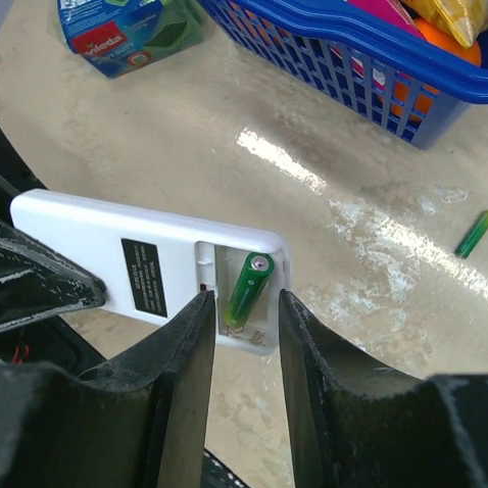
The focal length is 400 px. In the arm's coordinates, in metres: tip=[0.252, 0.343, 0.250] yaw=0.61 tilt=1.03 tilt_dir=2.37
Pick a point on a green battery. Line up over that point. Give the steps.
Green battery: at (257, 270)
Spot straight below the gripper: (245, 299)
Error right in the picture ~ 0.007 m
Error up in the picture ~ 0.011 m
Picture right, in the arm's axes = (cos(yaw), sin(yaw)) = (cos(0.61), sin(0.61)) = (0.820, 0.573)
Picture up, in the arm's axes = (-sin(yaw), cos(yaw)) = (-0.573, 0.820)
Move = error right * picture right + error up * picture up = 0.007 * (0.820, 0.573) + 0.011 * (-0.573, 0.820) = (-0.001, 0.013) m
Goal = tip + move = (0.252, 0.343) + (-0.001, 0.013) = (0.251, 0.356) m
Distance to move = sqrt((-0.001)**2 + 0.013**2) = 0.013 m
Lined up before the move (within 0.02 m)? 0.013 < 0.02, so yes
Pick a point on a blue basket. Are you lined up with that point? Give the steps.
Blue basket: at (346, 40)
Spot straight below the gripper: (245, 299)
Error right in the picture ~ 0.039 m
Error up in the picture ~ 0.111 m
Picture right, in the arm's axes = (cos(yaw), sin(yaw)) = (cos(0.61), sin(0.61)) = (0.820, 0.573)
Picture up, in the arm's axes = (-sin(yaw), cos(yaw)) = (-0.573, 0.820)
Move = error right * picture right + error up * picture up = 0.039 * (0.820, 0.573) + 0.111 * (-0.573, 0.820) = (-0.032, 0.113) m
Goal = tip + move = (0.252, 0.343) + (-0.032, 0.113) = (0.220, 0.456) m
Distance to move = sqrt((-0.032)**2 + 0.113**2) = 0.117 m
Lined up (within 0.02 m)? 0.117 >= 0.02, so no
